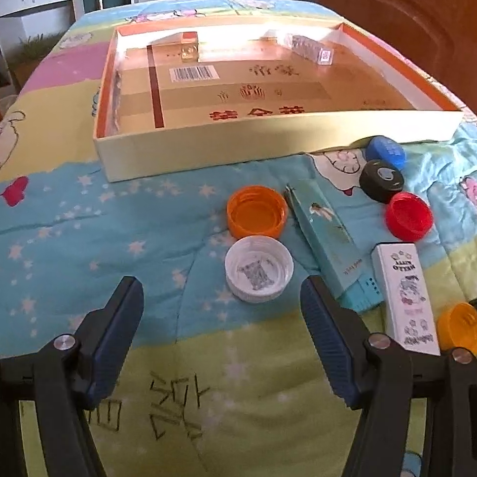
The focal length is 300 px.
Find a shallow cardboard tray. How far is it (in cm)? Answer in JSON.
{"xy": [276, 146], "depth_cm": 18.6}
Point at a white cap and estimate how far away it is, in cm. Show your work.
Pixel: (259, 267)
Opposite edges: (225, 273), (294, 265)
Size in the image = √((294 - 225)² + (273 - 265)²) = 69 px
True size ≈ 3.1 cm
Depth = focal length · true size / size in the image = 300 · 3.1 / 69 = 13.5 cm
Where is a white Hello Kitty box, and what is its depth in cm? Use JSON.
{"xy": [407, 300], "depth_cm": 11.9}
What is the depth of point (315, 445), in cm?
8.8
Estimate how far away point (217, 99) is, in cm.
22.9
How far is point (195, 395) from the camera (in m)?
0.102
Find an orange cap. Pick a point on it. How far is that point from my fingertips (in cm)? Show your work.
Where the fingertips would meet: pixel (223, 281), depth ≈ 13.1 cm
Orange cap: pixel (256, 210), depth ≈ 15.5 cm
Forward = object depth - fingertip depth = 15.5 - 13.1 = 2.4 cm
Right of the fingertips ≈ 1.7 cm
Down from the fingertips ≈ -3.1 cm
Total distance = √(forward² + right² + down²) = √(2.4² + 1.7² + (-3.1)²) = 4.3 cm
